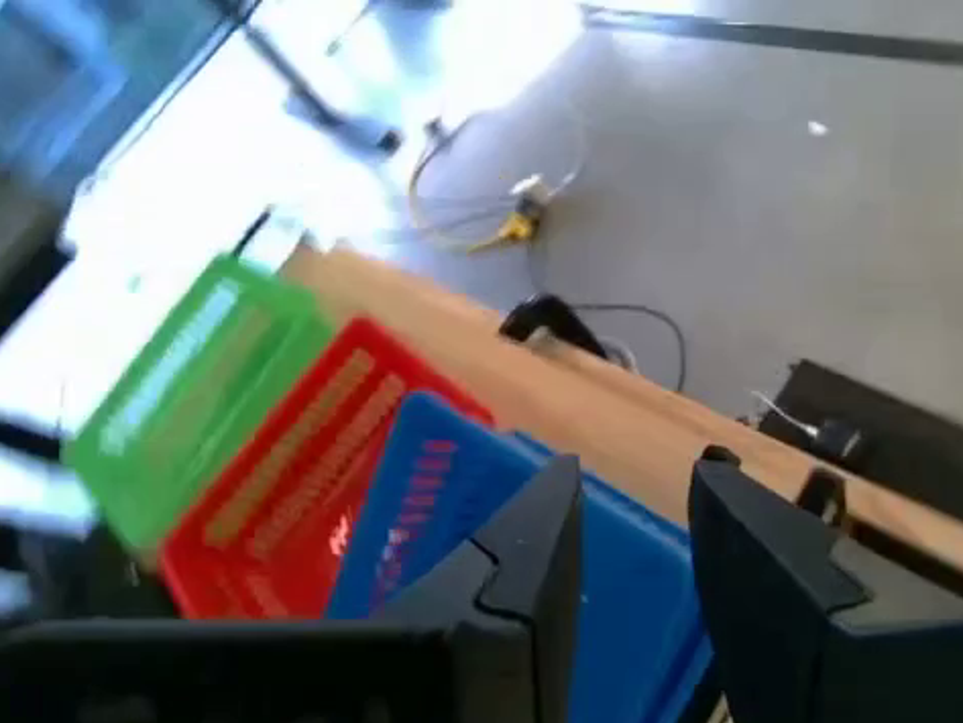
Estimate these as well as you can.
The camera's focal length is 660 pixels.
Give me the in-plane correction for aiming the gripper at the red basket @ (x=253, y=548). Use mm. Left by 174 mm, down by 145 mm.
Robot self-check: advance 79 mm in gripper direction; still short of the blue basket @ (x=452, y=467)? Yes.
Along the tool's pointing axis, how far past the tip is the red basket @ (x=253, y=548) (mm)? 181 mm.
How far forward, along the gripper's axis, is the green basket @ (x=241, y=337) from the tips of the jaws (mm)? 276 mm.
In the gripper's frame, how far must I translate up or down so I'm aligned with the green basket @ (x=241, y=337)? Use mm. Down by 64 mm.
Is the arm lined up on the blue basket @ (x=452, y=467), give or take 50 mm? No.
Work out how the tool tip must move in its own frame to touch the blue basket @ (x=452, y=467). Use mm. Left by 62 mm, down by 77 mm, forward by 143 mm.
